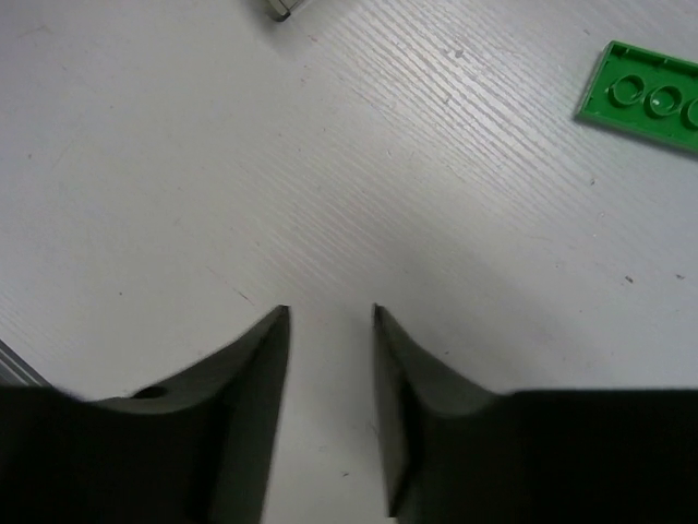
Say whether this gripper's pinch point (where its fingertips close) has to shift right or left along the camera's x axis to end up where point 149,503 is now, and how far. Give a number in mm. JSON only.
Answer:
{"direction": "left", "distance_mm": 19}

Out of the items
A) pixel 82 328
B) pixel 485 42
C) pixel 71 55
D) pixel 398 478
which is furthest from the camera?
pixel 82 328

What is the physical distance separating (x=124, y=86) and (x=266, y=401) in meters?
0.230

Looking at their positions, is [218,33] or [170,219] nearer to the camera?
[218,33]

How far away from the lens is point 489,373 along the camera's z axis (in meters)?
0.234

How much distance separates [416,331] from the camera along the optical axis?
0.239m

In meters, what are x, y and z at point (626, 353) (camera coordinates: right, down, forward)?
(0.142, 0.043, 0.216)

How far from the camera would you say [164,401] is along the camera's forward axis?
0.225 feet

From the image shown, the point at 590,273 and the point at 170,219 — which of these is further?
the point at 170,219

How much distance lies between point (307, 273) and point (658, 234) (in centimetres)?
18.0

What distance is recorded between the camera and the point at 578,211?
20.9cm

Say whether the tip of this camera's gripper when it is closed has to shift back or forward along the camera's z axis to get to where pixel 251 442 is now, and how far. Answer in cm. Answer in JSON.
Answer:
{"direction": "back", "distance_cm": 5.6}

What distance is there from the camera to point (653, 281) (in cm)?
20.7

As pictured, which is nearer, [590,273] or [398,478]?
[398,478]

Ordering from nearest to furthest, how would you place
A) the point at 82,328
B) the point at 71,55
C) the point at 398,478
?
1. the point at 398,478
2. the point at 71,55
3. the point at 82,328

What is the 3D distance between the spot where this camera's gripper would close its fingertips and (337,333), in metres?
0.103

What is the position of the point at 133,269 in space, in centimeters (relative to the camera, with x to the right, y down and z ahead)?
(-13.9, 0.0, 27.4)

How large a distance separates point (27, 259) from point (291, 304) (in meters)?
0.195

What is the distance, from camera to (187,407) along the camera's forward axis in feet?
0.207

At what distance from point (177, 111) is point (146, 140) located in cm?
2.7

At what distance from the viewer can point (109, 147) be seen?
0.262 m

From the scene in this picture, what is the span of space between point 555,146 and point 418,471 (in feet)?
0.631

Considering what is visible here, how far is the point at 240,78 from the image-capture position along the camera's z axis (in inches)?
9.27

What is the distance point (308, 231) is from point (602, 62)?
16.3 cm

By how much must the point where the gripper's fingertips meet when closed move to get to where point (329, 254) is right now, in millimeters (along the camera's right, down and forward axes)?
(-5, -24, 93)

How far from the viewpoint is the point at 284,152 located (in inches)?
9.35

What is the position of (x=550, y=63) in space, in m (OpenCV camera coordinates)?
(0.095, -0.097, 0.201)
